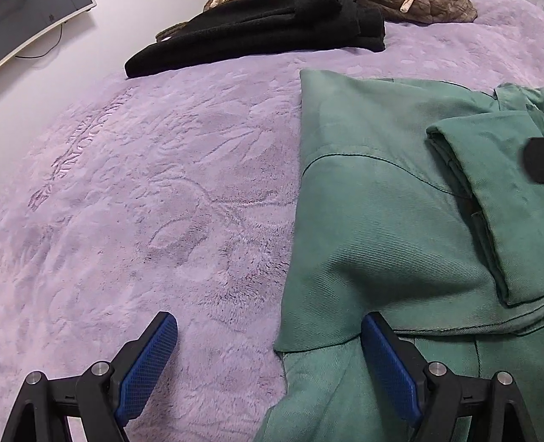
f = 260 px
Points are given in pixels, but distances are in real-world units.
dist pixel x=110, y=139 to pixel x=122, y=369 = 28.2 centimeters
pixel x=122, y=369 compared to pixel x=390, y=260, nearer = pixel x=122, y=369
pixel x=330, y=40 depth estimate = 29.4 centimeters
